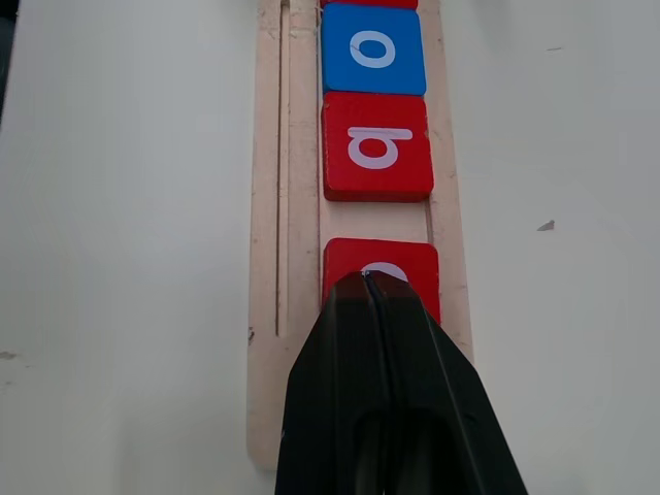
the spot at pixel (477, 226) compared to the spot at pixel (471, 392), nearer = spot at pixel (471, 392)
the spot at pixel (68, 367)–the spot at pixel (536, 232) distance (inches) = 6
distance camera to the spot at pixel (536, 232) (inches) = 5
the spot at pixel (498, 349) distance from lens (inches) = 5
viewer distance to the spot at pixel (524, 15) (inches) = 6
